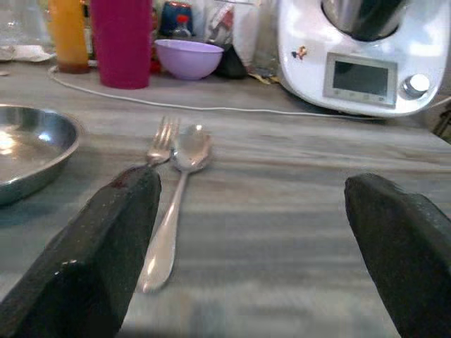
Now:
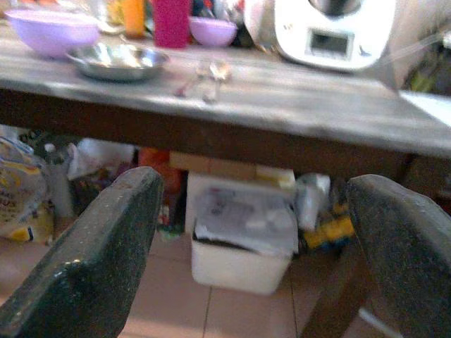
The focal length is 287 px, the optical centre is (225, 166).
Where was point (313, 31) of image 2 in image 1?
[335, 59]
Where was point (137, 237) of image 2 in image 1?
on the gripper
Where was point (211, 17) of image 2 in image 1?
[187, 37]
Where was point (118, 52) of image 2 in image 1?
out of view
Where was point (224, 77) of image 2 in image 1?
[198, 167]
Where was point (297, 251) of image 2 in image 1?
out of view
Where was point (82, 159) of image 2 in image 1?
hidden
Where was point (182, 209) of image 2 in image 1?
hidden
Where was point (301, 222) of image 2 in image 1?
hidden
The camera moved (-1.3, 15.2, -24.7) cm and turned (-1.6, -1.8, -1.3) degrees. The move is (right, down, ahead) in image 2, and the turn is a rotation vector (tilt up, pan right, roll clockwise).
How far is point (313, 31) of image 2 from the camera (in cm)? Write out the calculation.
Same point in image 1: (335, 59)
Lens distortion: small
Without the rotation = (335, 59) rotated by (1.6, 1.8, 1.3) degrees = (349, 51)
Disparity in x = 349 - 313 = 36 px
Pixels from centre = 349 - 225 = 124 px
Depth = (focal length * move right - pixels from centre * move ahead) / disparity = (287 * (-1.3) - 124 * (-24.7)) / 36 = (-373.1 - (-3062.8)) / 36 = 2689.7 / 36 = 74.7 cm
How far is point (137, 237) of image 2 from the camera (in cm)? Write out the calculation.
Same point in image 1: it moves with the camera, so can't triangulate
Depth by eye: about 8.0 cm
